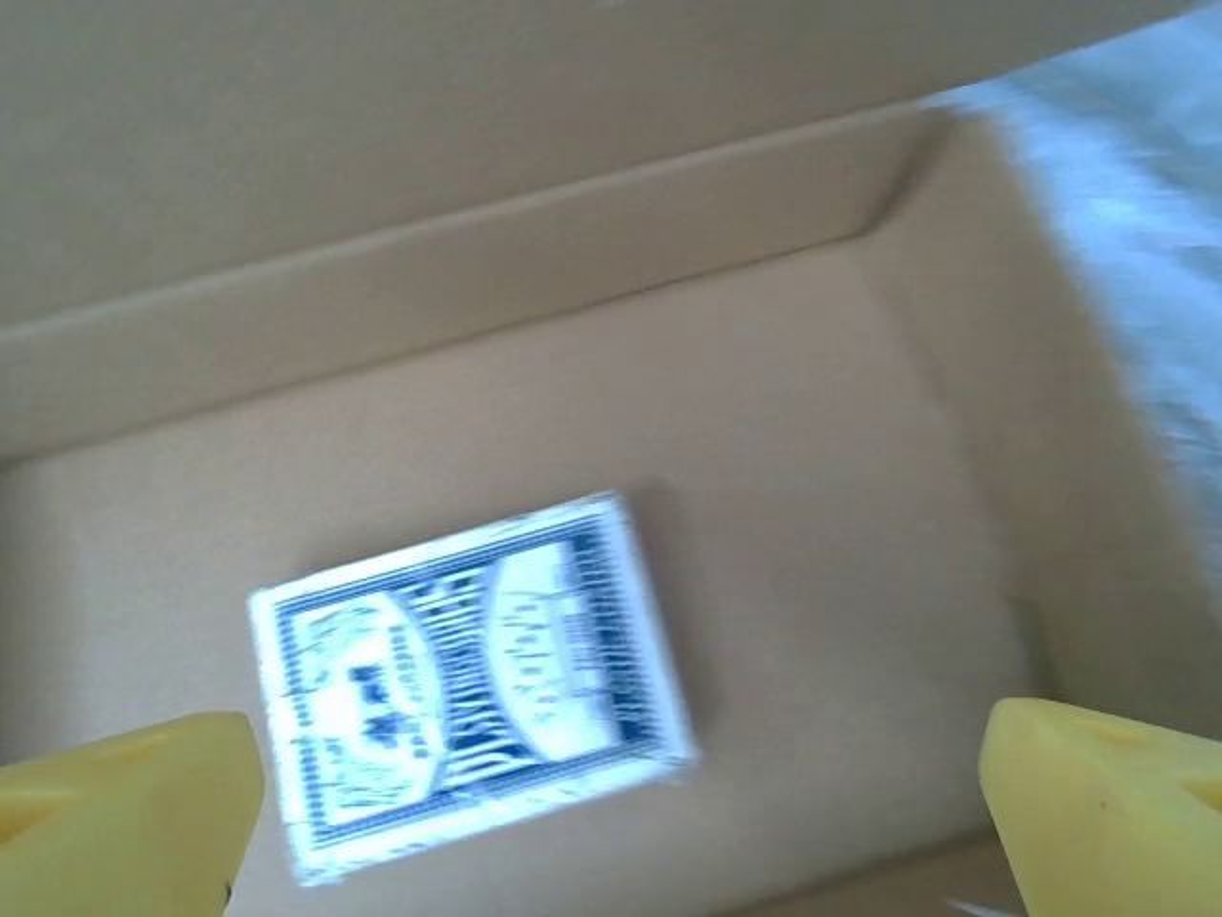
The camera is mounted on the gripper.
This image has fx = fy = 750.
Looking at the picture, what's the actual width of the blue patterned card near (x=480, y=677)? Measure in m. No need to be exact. Approximately 0.06 metres.
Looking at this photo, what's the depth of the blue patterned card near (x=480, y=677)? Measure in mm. About 169 millimetres.
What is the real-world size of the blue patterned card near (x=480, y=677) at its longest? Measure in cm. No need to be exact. Maybe 9 centimetres.
